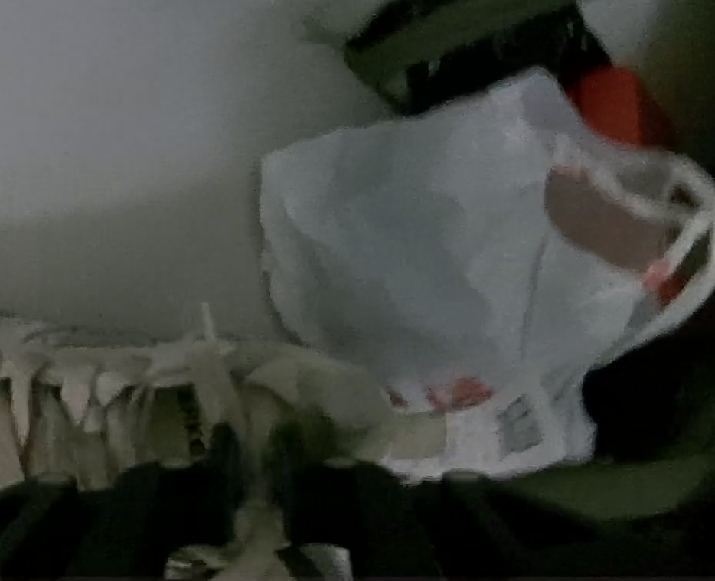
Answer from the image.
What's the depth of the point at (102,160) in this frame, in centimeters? approx. 26.9 centimeters
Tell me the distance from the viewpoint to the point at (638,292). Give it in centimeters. approx. 22.7 centimeters
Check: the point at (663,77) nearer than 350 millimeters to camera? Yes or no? no
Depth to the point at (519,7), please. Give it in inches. approx. 14.7 inches
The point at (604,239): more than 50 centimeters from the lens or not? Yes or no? no
